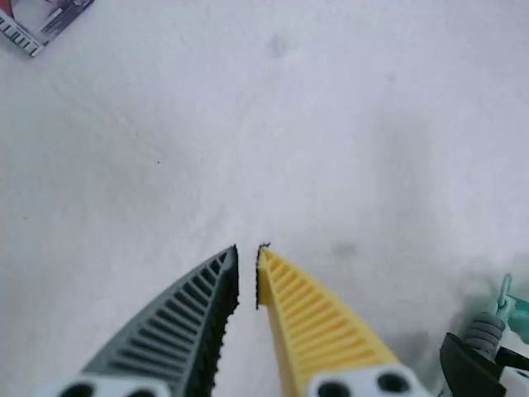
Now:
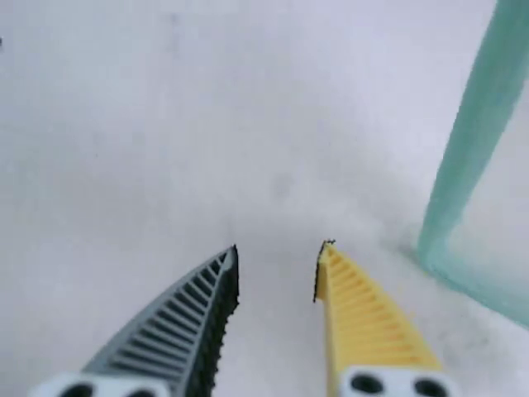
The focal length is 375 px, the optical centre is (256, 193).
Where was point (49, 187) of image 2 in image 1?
[91, 175]
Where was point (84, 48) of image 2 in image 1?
[180, 40]
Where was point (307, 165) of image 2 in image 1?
[369, 237]
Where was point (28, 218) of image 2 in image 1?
[55, 204]
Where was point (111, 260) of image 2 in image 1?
[133, 280]
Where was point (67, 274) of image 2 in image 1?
[78, 282]
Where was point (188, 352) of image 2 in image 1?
on the gripper
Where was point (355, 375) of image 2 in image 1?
on the gripper
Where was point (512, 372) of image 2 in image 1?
out of view
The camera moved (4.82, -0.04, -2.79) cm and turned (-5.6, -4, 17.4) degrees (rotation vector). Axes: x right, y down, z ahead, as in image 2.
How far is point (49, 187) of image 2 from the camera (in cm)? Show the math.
Match in image 1: (91, 175)
Lens distortion: small
Without the rotation = (91, 175) rotated by (5.6, 4, -17.4) degrees = (117, 185)
Parallax in x = 117 - 49 = 68 px
Pixels from centre = 117 - 256 = -139 px
Depth = (focal length · move right - pixels from centre · move ahead) / parallax = (375 · 4.82 - (-139) · (-2.79)) / 68 = (1807.5 - 387.81) / 68 = 1419.69 / 68 = 20.9 cm
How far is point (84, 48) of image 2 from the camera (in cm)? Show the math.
Match in image 1: (180, 40)
Lens distortion: small
Without the rotation = (180, 40) rotated by (5.6, 4, -17.4) degrees = (155, 26)
Parallax in x = 155 - 84 = 71 px
Pixels from centre = 155 - 256 = -101 px
Depth = (focal length · move right - pixels from centre · move ahead) / parallax = (375 · 4.82 - (-101) · (-2.79)) / 71 = (1807.5 - 281.79) / 71 = 1525.71 / 71 = 21.5 cm
